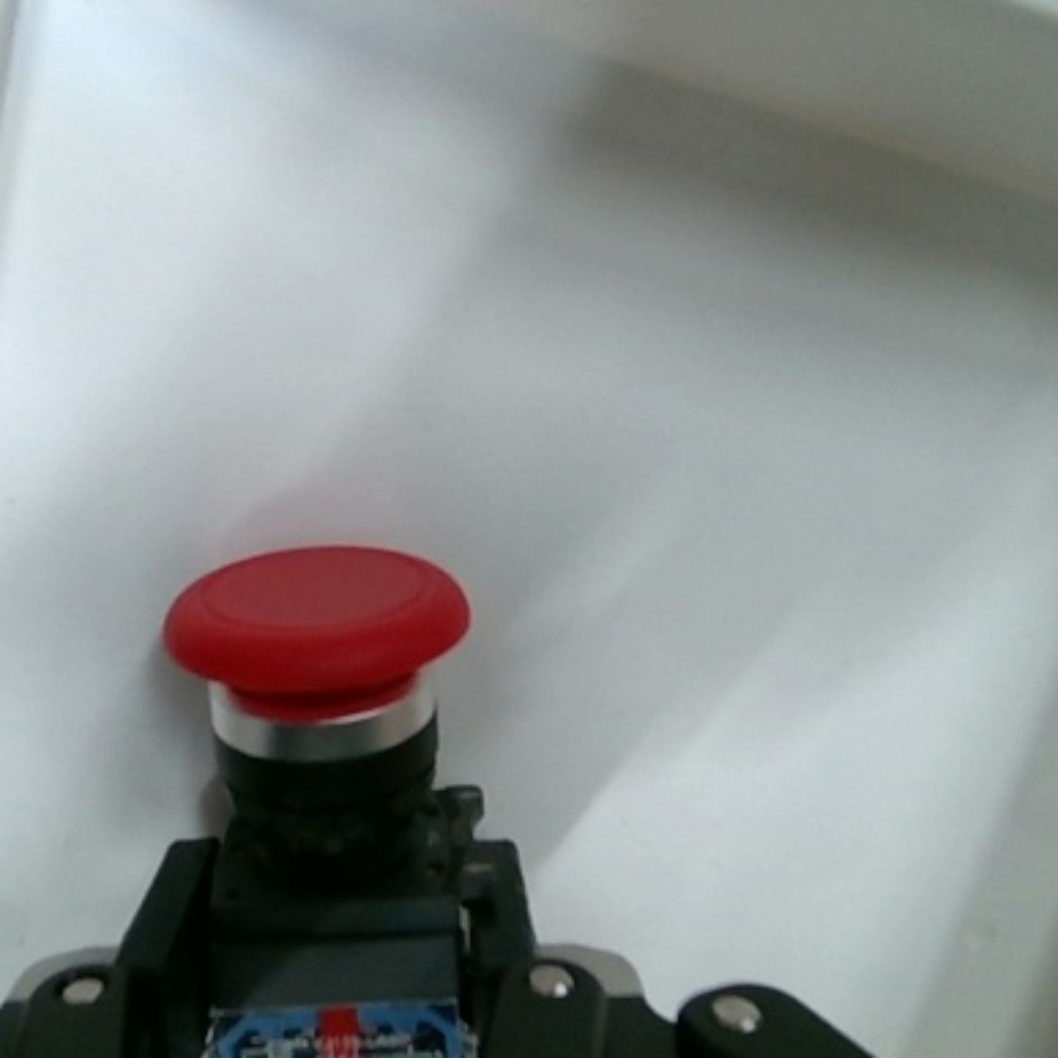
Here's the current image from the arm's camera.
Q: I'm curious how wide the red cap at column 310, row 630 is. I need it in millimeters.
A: Around 36mm.
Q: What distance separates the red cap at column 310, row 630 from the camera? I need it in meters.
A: Around 0.125m.
